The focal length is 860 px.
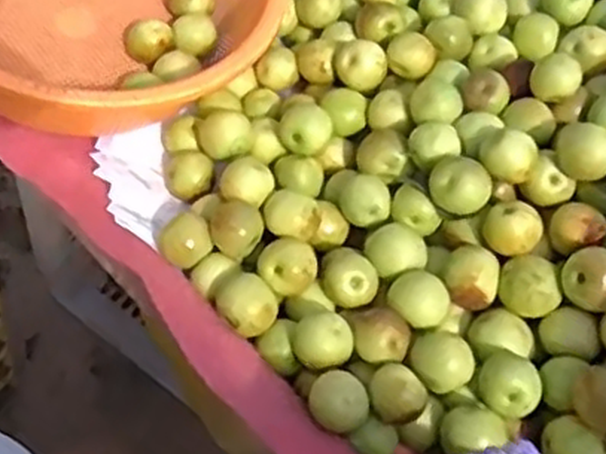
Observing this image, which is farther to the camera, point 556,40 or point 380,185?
point 556,40

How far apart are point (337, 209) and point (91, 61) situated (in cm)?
20.7

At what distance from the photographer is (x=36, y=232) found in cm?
88.1

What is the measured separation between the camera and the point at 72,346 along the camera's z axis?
0.899 metres

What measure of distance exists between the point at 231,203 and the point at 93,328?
43.9 cm

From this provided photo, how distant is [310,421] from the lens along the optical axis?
18.60 inches

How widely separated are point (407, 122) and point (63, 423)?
1.661 ft

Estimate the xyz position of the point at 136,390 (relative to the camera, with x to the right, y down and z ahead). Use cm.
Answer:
(-16.9, 16.5, 86.9)

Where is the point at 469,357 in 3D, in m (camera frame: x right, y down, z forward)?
(0.089, 0.070, 0.479)

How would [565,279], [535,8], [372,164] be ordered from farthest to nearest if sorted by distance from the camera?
[535,8], [372,164], [565,279]

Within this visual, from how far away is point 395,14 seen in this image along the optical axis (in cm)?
60.0

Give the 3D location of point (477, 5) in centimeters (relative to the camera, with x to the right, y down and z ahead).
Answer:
(12.1, -15.5, 59.8)

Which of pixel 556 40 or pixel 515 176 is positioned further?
pixel 556 40

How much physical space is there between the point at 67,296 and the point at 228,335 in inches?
18.32

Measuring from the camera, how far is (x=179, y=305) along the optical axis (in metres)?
0.480

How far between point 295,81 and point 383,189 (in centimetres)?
12.1

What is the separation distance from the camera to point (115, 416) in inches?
33.83

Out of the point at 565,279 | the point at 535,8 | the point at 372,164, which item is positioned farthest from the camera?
the point at 535,8

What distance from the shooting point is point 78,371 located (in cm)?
88.3

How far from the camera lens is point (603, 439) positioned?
47.1 cm

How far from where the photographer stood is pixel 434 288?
498mm

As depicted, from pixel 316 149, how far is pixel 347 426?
7.25 inches
